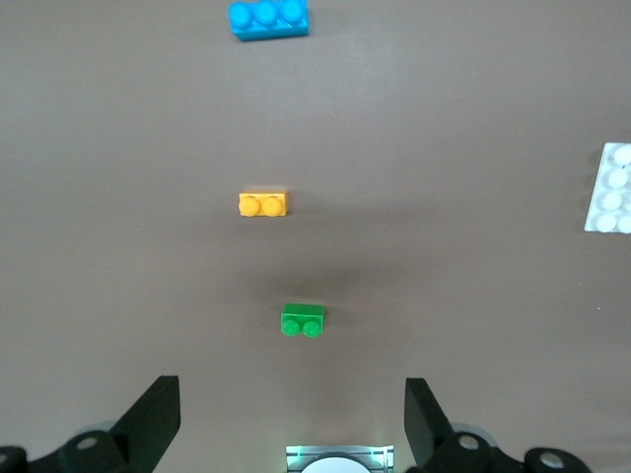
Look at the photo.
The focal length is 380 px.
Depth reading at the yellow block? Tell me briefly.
The depth at the yellow block is 52.0 centimeters.
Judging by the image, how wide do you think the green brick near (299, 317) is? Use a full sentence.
The physical width of the green brick near (299, 317) comes out to 6.4 centimeters.
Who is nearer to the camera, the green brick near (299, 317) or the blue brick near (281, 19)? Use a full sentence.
Between the blue brick near (281, 19) and the green brick near (299, 317), the nearer to the camera turns out to be the blue brick.
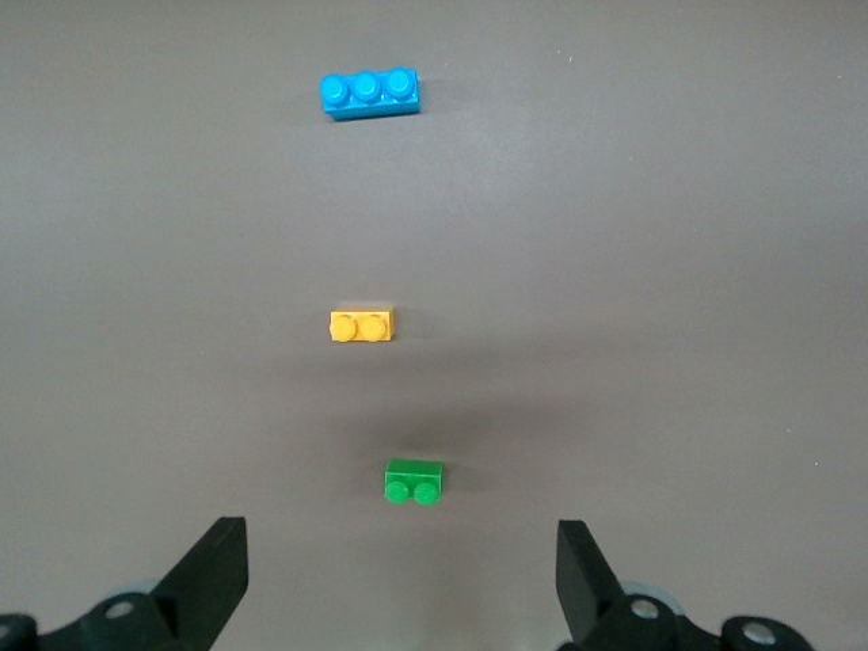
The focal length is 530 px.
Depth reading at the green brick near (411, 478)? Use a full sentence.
The depth at the green brick near (411, 478) is 58.4 centimeters.
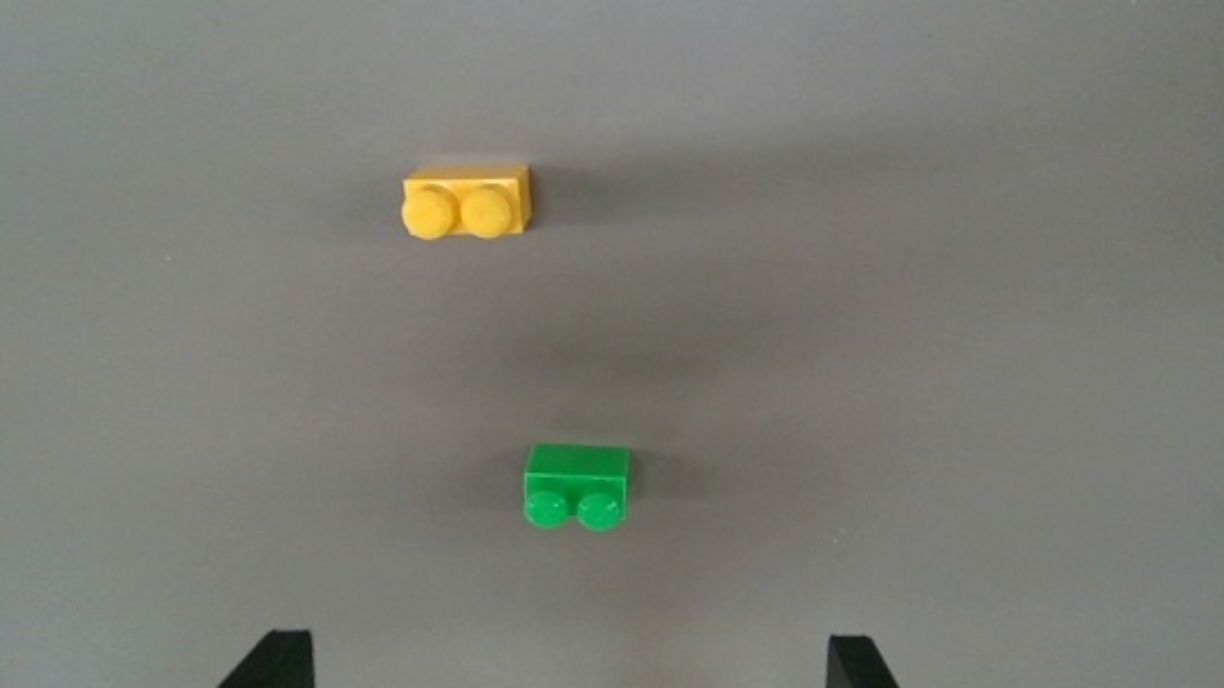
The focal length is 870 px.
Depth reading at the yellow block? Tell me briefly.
The depth at the yellow block is 46.9 centimeters.
